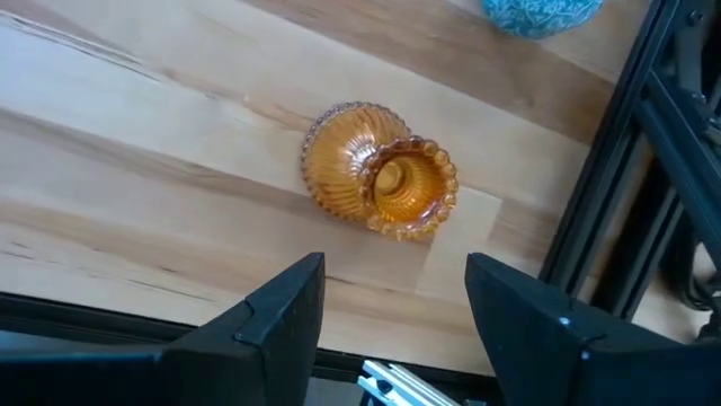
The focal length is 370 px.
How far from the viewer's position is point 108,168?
0.193m

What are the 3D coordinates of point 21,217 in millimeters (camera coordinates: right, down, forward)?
(-181, 7, 190)

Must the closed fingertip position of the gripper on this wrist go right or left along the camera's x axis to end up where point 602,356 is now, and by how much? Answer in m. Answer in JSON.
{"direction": "right", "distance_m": 0.025}

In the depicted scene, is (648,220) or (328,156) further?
(648,220)

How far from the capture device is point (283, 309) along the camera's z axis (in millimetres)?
69

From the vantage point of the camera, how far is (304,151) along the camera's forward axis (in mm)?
212

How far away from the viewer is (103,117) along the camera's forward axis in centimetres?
18.7

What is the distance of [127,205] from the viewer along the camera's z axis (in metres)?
0.199

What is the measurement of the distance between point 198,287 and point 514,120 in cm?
22.3

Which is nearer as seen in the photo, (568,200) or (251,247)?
(251,247)

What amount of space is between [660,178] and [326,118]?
0.233 metres

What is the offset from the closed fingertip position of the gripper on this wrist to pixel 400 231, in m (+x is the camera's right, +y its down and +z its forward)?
(0.002, -0.008, 0.030)

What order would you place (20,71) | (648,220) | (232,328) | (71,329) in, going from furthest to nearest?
(648,220)
(71,329)
(20,71)
(232,328)

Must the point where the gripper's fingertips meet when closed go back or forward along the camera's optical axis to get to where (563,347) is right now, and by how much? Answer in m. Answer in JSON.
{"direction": "back", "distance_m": 0.047}

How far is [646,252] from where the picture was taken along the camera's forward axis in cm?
25.8

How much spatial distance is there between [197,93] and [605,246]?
11.41 inches

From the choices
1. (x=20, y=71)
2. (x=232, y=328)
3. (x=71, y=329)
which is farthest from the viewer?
(x=71, y=329)

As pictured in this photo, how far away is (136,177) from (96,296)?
0.074m

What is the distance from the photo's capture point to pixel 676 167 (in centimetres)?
19.8

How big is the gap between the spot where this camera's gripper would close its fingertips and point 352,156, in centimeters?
9.0

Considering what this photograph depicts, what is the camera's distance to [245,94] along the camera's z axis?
0.199 metres

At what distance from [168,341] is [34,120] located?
0.140m

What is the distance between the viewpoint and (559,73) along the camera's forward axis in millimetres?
236

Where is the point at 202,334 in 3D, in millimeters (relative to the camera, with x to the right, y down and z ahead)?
(-27, 22, 61)

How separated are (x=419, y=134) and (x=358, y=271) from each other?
0.095m

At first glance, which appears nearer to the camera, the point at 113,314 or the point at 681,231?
the point at 113,314

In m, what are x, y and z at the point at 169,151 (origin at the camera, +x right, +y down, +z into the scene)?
(-0.107, -0.029, 0.198)
